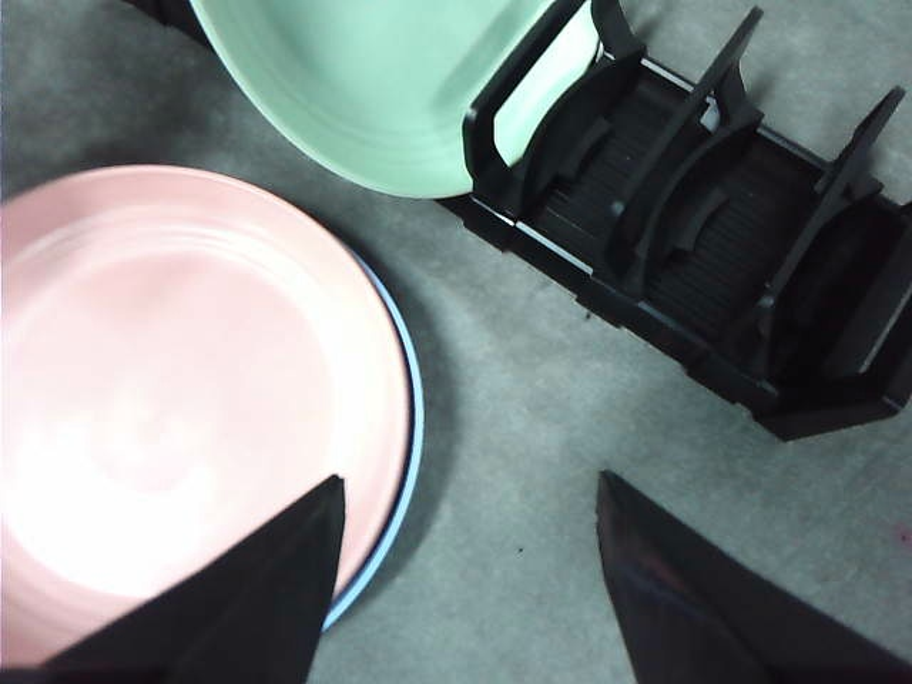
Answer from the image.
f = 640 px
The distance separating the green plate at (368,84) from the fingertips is 19.4 centimeters.
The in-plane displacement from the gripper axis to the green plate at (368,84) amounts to 4.0 centimeters to the left and 7.4 centimeters up.
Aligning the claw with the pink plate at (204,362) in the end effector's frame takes 11.4 centimeters to the left and 3.8 centimeters down.
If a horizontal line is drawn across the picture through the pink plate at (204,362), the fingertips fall below it.
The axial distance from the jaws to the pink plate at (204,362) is 15.3 centimeters.
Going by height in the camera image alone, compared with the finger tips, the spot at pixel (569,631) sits lower.
